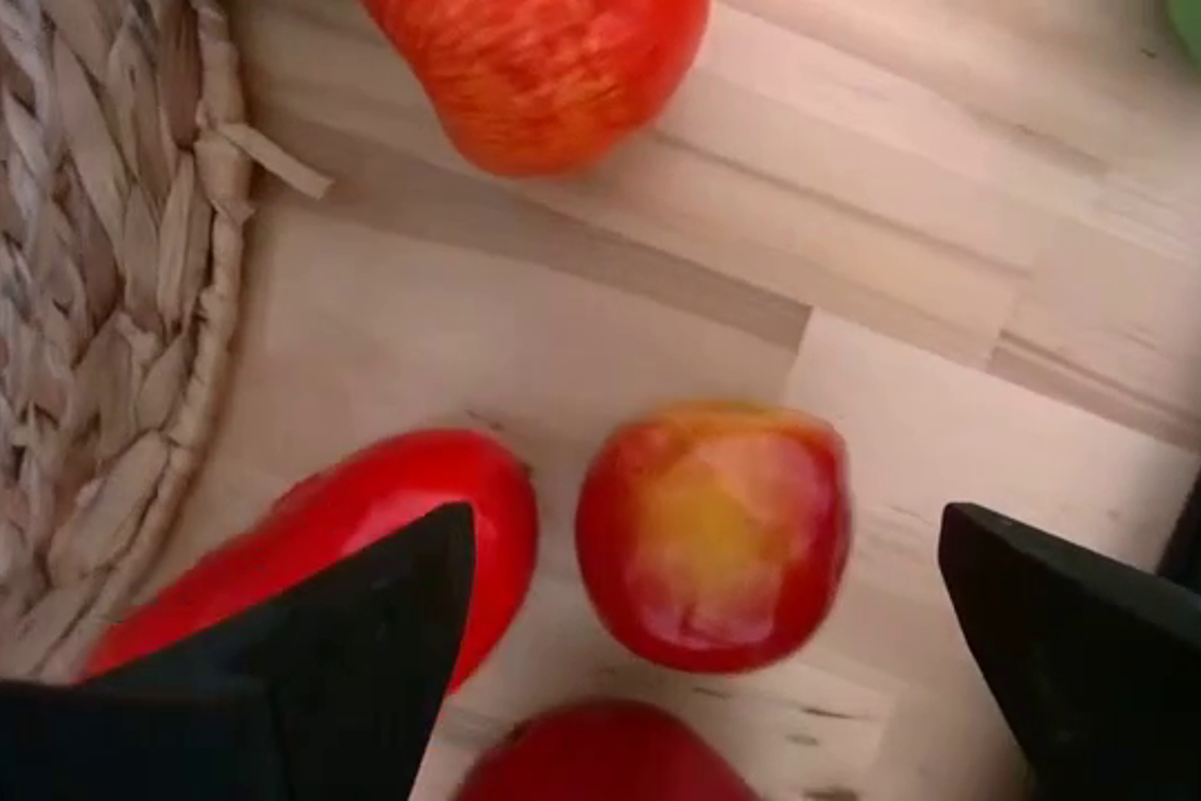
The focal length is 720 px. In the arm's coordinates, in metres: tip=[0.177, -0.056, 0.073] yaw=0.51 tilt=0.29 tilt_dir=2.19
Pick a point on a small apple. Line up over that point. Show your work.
Small apple: at (717, 535)
Where the gripper would land: (711, 494)
Gap right in the image ≈ 0.001 m
Gap up in the image ≈ -0.008 m
Image right, in the arm's axes = (cos(yaw), sin(yaw)) = (cos(0.51), sin(0.51)) = (0.873, 0.488)
Image up, in the arm's axes = (-sin(yaw), cos(yaw)) = (-0.488, 0.873)
Move = gap right · image right + gap up · image up = 0.001 · (0.873, 0.488) + (-0.008) · (-0.488, 0.873) = (0.005, -0.006) m
New position = tip + move = (0.177, -0.056) + (0.005, -0.006) = (0.182, -0.062) m
Length of the move = √(0.005² + (-0.006)²) = 0.008 m
Lined up to begin with (within 0.02 m)? 0.008 < 0.02, so yes
